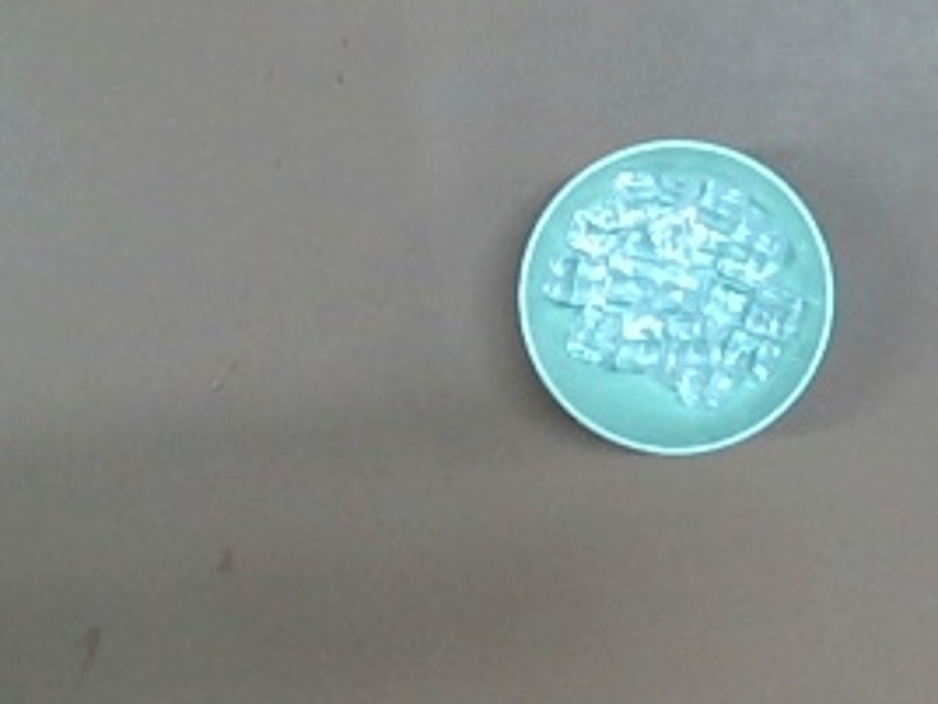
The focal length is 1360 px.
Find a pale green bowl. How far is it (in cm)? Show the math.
Location: (628, 408)
Edges: (519, 297), (831, 297)
Size in pixels = 831 − 519 = 312 px
True size ≈ 13.4 cm
Depth = focal length × true size / size in pixels = 1360 × 13.4 / 312 = 58.4 cm
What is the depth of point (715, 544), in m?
0.645
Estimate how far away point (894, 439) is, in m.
0.637
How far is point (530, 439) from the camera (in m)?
0.638
